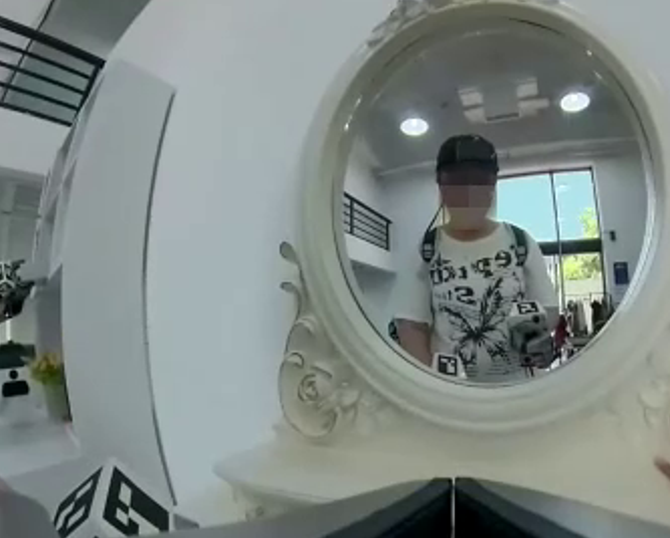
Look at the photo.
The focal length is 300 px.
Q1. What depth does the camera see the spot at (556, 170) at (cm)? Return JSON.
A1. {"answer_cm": 32.6}

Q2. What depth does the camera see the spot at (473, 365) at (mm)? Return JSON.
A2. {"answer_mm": 341}

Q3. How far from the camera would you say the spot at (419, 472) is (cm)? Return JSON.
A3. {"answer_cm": 32.6}

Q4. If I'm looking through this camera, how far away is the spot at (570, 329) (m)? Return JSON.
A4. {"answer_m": 0.277}

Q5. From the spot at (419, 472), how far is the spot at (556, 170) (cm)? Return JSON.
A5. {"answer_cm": 44.3}

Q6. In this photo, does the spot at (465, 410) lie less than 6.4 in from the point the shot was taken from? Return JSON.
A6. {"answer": false}

